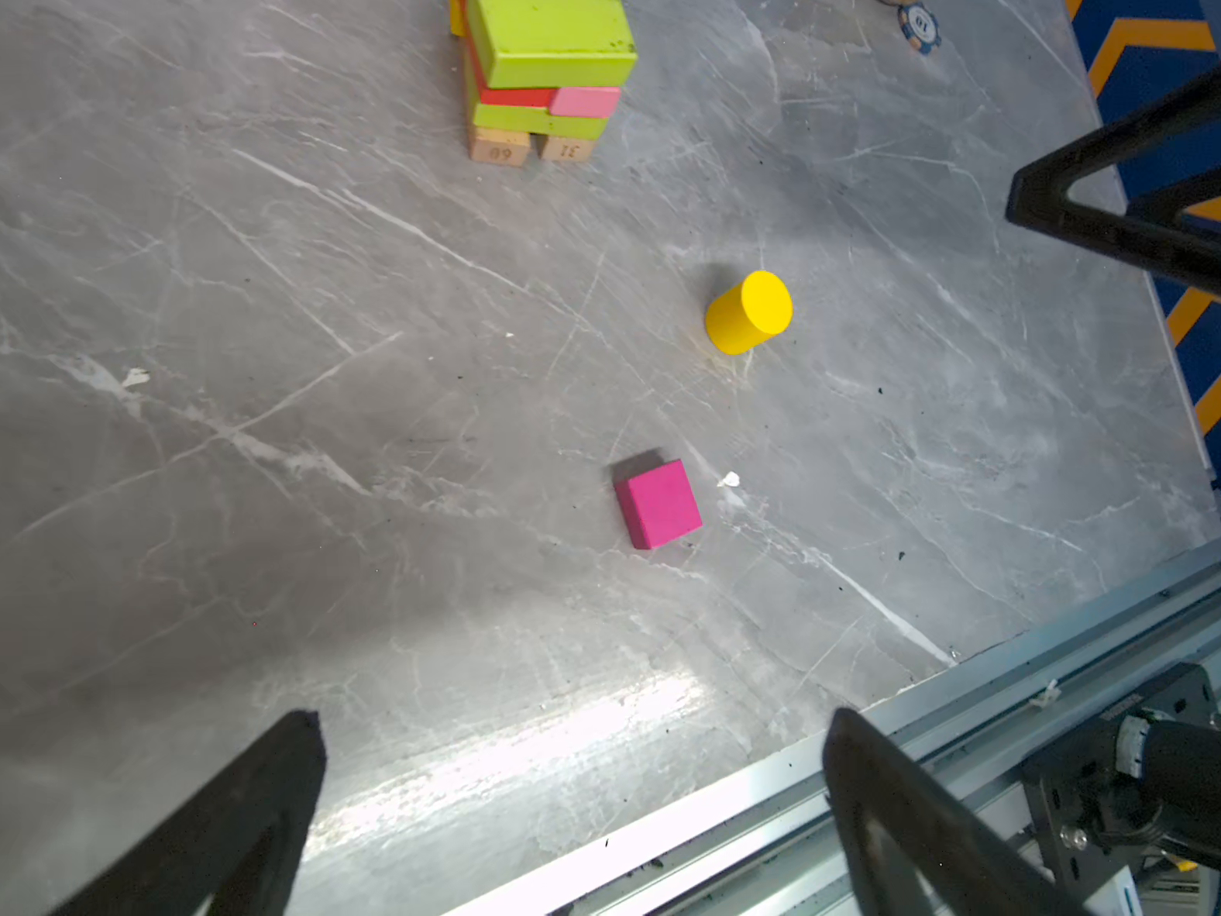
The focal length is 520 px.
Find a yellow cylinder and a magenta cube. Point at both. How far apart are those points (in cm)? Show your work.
Yellow cylinder: at (748, 312), depth ≈ 24.6 cm
Magenta cube: at (659, 503), depth ≈ 23.0 cm
Offset across the image ≈ 9.3 cm
Depth offset = 24.6 − 23.0 = 1.6 cm
Straight-line distance = √(offset across the image² + depth offset²) = √(9.3² + 1.6²) = 9.4 cm
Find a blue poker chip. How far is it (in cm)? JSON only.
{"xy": [920, 22], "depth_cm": 38.4}
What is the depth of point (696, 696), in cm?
23.8
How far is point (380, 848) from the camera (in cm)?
18.6
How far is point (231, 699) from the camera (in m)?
0.178
